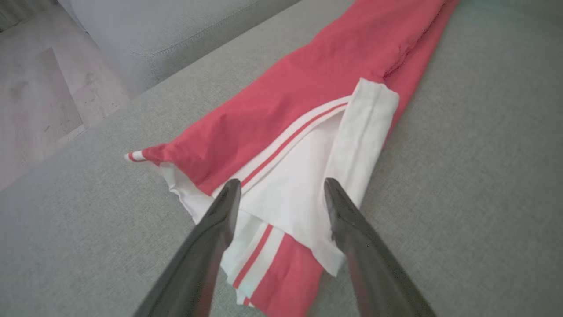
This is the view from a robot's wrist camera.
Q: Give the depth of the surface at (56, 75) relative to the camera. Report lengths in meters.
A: I'd say 1.16 m.
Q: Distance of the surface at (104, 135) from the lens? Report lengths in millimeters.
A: The surface at (104, 135) sits about 248 mm away.
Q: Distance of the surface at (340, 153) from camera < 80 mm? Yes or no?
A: no
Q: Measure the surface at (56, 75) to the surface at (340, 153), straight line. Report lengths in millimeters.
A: The distance is about 1751 mm.
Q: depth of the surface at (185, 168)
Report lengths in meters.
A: Depth: 0.14 m.
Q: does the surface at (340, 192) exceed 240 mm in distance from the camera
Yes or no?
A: no
